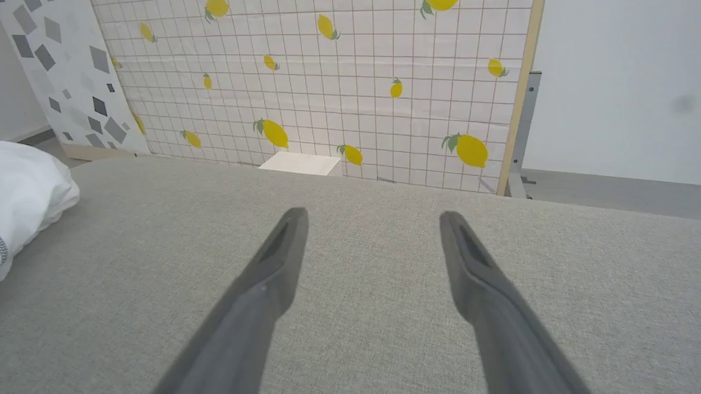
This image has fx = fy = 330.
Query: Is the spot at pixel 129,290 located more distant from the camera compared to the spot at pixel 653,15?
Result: nope
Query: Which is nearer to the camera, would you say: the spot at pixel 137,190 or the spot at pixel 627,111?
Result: The spot at pixel 137,190.
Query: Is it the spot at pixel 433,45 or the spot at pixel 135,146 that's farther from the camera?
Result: The spot at pixel 135,146 is farther.
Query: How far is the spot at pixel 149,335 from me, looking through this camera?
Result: I'd estimate 23.5cm.
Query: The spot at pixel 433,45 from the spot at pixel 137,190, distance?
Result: Looks like 62.4cm.
